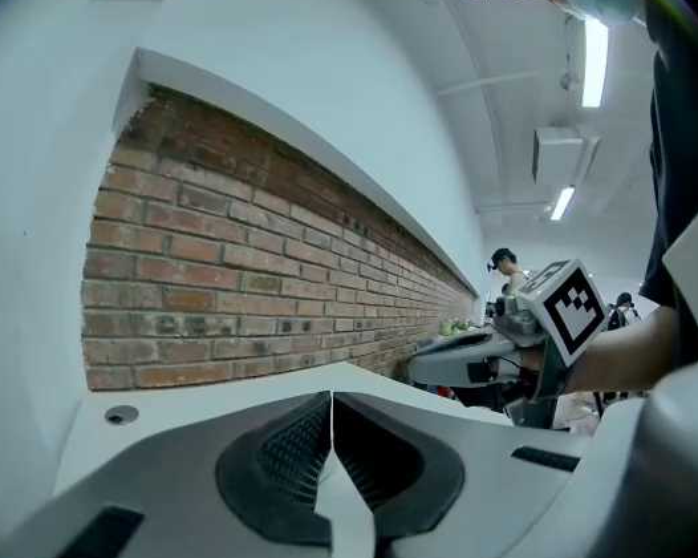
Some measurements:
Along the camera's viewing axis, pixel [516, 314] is 16.9cm out.
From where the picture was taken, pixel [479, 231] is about 389.5cm away.
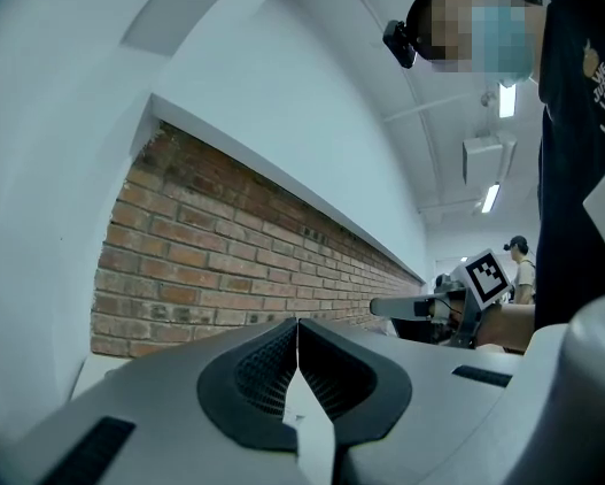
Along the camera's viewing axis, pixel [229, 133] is 41.3cm out.
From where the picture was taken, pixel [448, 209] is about 329.5cm away.
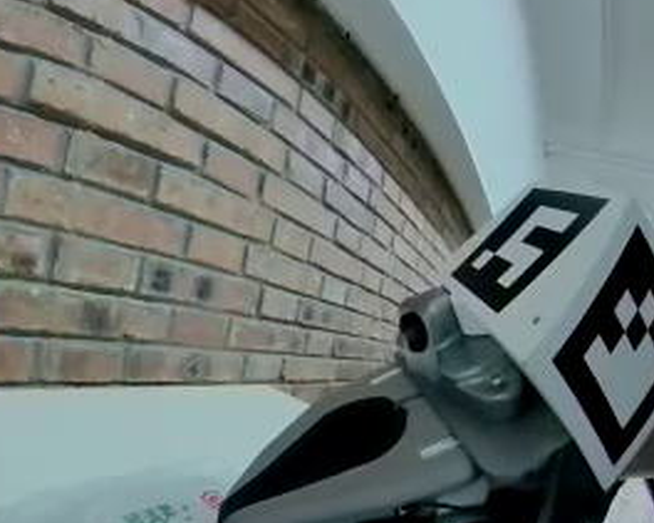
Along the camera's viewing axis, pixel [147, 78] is 43.2cm out.
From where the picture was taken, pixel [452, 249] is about 169.5cm away.
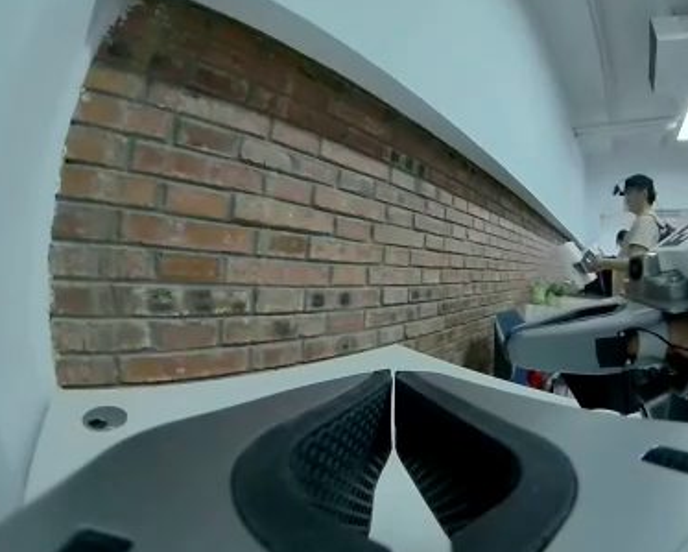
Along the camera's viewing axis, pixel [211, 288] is 51.5cm out.
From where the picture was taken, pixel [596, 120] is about 245.8cm away.
